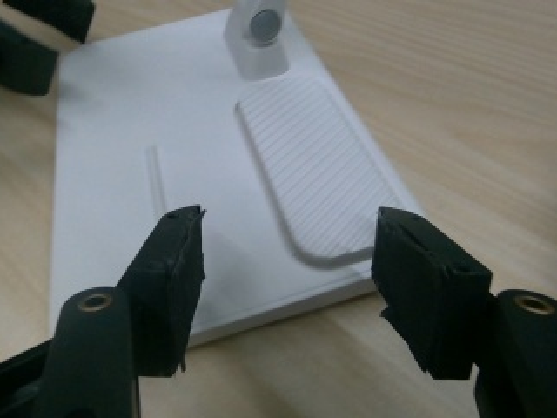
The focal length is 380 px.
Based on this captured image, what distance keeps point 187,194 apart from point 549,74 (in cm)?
19.2

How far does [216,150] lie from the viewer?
14.6cm

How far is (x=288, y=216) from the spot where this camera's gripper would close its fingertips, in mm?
15

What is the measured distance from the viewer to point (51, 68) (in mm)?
150

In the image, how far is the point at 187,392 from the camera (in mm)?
112

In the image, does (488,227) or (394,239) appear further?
(488,227)

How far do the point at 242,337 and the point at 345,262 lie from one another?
0.134 feet

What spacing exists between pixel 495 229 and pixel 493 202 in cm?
1.2

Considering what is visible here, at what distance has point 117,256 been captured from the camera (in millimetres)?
108

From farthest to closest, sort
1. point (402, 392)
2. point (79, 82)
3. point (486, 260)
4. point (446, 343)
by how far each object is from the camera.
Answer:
1. point (79, 82)
2. point (486, 260)
3. point (402, 392)
4. point (446, 343)

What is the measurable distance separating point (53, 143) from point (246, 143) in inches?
3.80

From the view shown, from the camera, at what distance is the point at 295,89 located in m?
0.17

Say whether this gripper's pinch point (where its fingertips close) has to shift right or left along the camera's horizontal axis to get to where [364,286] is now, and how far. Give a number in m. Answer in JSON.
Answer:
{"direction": "right", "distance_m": 0.025}

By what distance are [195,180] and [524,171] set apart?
5.24 inches

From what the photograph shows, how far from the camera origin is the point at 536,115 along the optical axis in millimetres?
180

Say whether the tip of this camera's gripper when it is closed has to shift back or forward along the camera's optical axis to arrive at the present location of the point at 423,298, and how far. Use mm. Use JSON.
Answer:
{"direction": "back", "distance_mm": 41}

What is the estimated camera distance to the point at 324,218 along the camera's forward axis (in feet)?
0.42

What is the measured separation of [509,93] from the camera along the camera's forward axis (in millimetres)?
189

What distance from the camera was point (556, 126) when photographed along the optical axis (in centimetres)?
17.6

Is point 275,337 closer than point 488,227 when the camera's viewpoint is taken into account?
Yes

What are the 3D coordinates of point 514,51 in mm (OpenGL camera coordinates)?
(126, 84, -209)

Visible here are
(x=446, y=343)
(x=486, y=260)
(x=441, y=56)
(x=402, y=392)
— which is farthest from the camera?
(x=441, y=56)

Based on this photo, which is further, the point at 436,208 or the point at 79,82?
the point at 79,82

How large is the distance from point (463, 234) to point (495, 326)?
8.6 cm

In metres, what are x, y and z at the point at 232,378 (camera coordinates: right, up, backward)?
(-0.014, -0.052, -0.114)

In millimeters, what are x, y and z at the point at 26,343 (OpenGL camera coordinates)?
(-82, -44, -117)

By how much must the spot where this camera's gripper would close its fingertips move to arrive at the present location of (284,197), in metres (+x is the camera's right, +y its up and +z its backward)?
(0.000, 0.010, -0.019)
